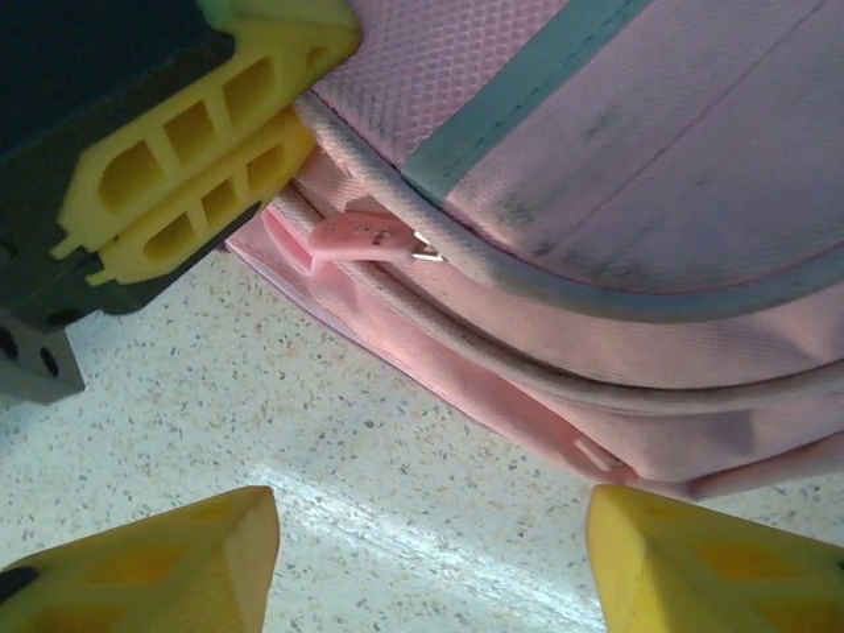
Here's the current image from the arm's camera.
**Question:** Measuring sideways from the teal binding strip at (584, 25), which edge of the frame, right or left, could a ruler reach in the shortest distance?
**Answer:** right

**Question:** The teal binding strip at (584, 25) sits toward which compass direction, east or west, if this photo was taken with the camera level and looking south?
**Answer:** west

